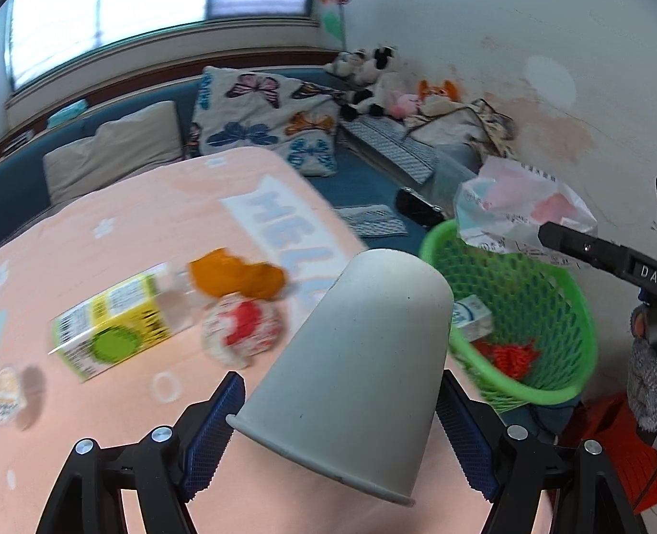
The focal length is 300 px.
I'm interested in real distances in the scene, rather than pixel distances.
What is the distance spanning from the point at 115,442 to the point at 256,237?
0.258 metres

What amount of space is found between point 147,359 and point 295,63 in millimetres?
1559

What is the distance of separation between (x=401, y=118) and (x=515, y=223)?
3.323ft

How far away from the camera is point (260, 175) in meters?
0.435

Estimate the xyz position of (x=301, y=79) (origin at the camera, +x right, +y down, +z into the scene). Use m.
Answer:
(-0.122, -0.822, 1.099)

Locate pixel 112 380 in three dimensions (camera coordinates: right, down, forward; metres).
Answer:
(-0.190, 0.092, 0.192)

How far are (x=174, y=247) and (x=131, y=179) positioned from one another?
239mm

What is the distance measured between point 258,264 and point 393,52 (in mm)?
1214

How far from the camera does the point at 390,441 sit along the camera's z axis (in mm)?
71

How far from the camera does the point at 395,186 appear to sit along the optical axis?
3.500ft

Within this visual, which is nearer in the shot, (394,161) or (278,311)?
(278,311)

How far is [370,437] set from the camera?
70 mm

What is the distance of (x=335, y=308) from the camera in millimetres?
101

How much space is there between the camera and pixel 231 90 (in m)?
0.916

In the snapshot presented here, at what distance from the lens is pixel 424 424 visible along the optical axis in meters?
0.081

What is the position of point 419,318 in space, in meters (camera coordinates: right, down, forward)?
(0.031, 0.017, 0.097)

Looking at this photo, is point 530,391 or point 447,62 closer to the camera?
point 530,391

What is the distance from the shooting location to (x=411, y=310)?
9.7 cm

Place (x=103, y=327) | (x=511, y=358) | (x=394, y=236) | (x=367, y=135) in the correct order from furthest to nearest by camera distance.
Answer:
(x=367, y=135) > (x=394, y=236) > (x=511, y=358) > (x=103, y=327)

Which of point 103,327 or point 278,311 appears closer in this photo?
point 103,327

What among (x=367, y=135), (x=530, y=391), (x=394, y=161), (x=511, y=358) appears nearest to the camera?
(x=530, y=391)

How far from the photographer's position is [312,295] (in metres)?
0.280

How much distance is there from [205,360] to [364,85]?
129.6 centimetres
